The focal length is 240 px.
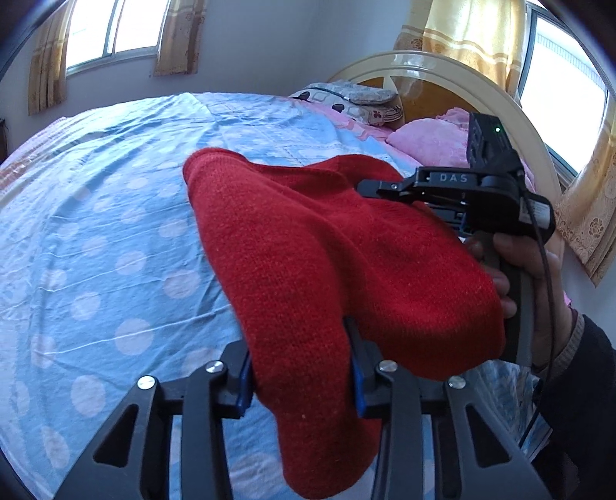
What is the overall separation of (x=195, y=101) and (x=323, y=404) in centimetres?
103.0

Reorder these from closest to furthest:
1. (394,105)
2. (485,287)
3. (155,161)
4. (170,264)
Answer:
(485,287) → (170,264) → (155,161) → (394,105)

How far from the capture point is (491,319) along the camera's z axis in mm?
107

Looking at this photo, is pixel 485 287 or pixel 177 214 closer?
pixel 485 287

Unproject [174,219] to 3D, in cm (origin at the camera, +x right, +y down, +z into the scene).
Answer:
(-13.1, -4.5, 21.8)

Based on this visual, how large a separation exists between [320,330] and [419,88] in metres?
1.39

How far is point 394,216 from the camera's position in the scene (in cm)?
18.2

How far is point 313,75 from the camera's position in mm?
1567

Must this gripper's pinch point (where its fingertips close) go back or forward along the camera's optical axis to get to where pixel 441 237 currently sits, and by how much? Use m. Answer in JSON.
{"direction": "forward", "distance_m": 0.025}

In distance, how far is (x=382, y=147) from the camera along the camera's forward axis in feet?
1.94

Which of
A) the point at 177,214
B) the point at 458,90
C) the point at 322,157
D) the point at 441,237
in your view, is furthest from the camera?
the point at 458,90

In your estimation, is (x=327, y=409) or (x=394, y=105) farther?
(x=394, y=105)

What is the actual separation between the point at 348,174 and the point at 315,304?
177 mm

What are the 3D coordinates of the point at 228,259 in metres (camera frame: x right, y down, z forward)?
(-0.034, -0.002, 0.108)

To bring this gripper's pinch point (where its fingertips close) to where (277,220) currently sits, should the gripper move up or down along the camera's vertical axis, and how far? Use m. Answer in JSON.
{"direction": "up", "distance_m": 0.055}

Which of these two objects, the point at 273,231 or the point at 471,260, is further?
the point at 471,260

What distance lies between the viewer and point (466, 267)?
0.431ft

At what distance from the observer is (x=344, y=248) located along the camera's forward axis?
0.438 ft

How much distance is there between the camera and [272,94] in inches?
69.70

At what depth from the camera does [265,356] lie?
82mm

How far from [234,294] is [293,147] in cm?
40.7

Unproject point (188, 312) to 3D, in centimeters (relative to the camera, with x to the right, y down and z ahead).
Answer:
(-8.1, 3.5, 15.5)

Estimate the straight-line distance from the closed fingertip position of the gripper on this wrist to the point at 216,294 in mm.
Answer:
76

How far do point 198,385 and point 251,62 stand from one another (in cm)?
228.0

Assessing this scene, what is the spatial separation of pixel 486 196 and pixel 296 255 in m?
0.14

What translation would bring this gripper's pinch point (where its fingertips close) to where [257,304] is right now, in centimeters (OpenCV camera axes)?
(-1.7, -1.8, -3.8)

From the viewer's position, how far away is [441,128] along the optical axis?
0.64 meters
